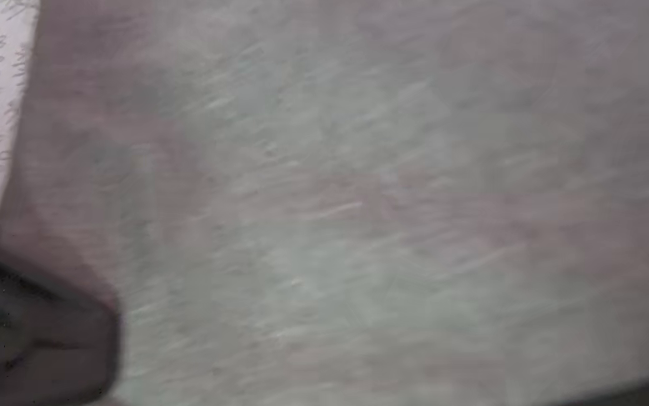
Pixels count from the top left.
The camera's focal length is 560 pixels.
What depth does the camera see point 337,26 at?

112 millimeters

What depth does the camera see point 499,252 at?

90 millimeters

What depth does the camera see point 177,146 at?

108 millimeters

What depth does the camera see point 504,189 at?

91 millimeters

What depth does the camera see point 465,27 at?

105 millimeters

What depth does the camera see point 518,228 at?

90 millimeters

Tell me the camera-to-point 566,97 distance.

95 millimeters

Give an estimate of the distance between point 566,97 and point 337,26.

43 millimeters

